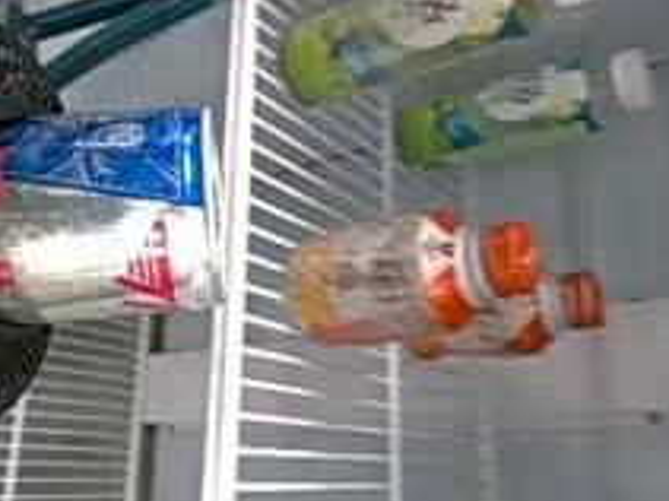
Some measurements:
**is pixel column 584, row 439 nearer to camera compared to pixel column 607, row 115
True or false?**
False

**Is pixel column 391, row 220 nearer to the camera than pixel column 391, row 486, or the other way round?**
Pixel column 391, row 220

**How far into the scene is pixel column 518, row 461, counting from the camera? A rough figure will do.**
60 cm

**How far is pixel column 651, row 125 from where the picture was taken? A rough figure will do.**
62 cm

**Next, the distance between pixel column 153, row 416 and pixel column 391, row 486. A rough figure will do.**
48 cm

